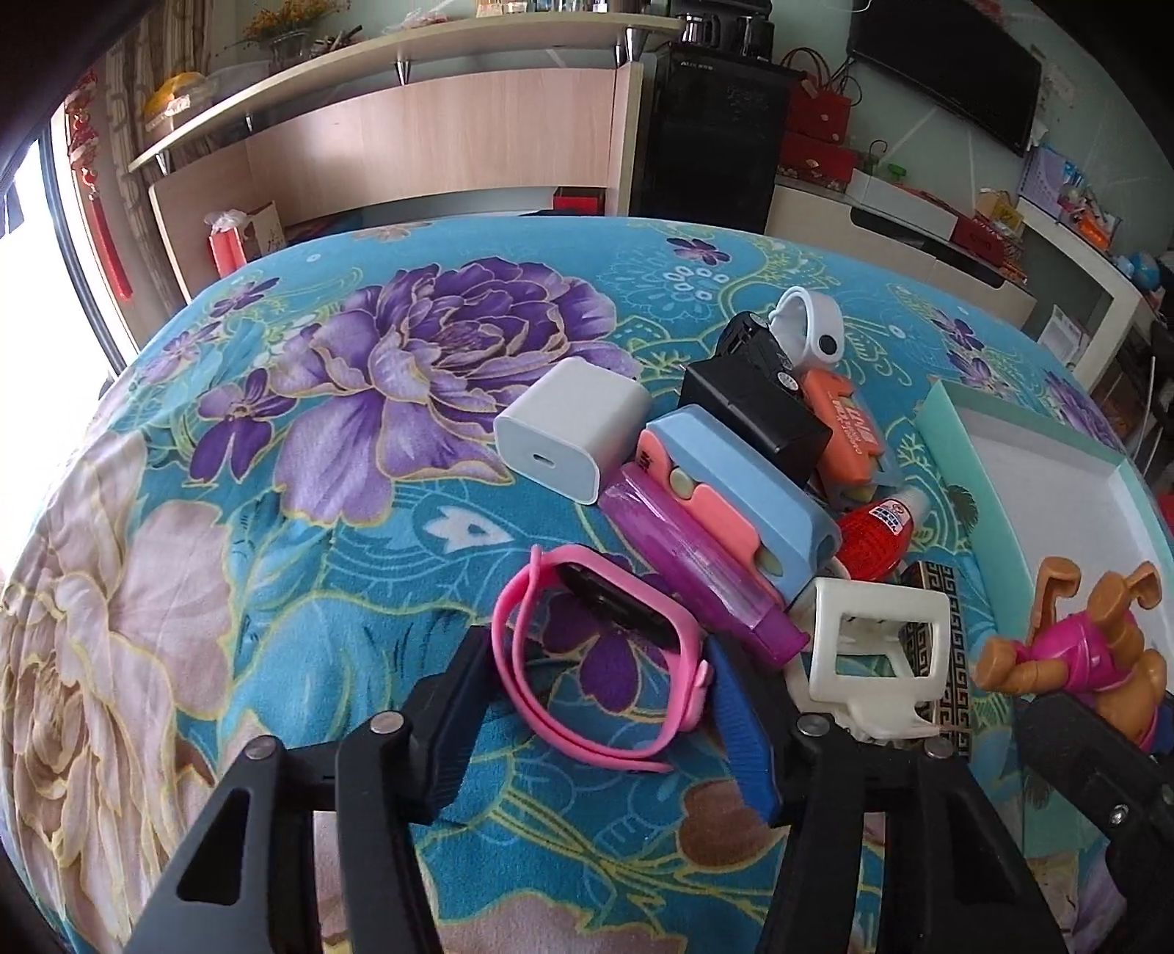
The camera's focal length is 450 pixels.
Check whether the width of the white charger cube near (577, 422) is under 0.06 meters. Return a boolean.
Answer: True
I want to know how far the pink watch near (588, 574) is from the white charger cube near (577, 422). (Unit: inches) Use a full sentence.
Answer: The segment joining the pink watch near (588, 574) and the white charger cube near (577, 422) has a length of 2.0 inches.
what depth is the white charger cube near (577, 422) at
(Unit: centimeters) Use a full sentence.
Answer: From the viewpoint of this photo, the white charger cube near (577, 422) is 14.4 centimeters away.
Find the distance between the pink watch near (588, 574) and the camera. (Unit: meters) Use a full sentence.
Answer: The pink watch near (588, 574) is at a depth of 0.124 meters.
